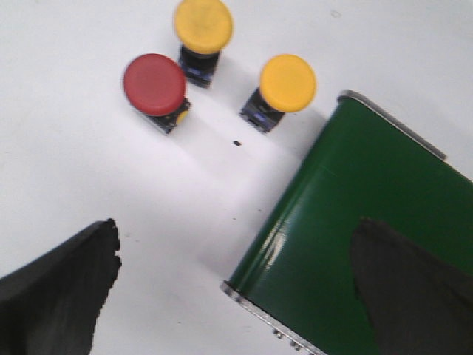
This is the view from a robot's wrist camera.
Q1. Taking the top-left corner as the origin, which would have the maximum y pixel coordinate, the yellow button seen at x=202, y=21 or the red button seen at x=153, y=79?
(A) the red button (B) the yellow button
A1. (A) the red button

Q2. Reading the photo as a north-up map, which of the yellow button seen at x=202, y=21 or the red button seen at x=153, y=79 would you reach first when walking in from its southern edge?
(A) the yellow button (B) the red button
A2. (B) the red button

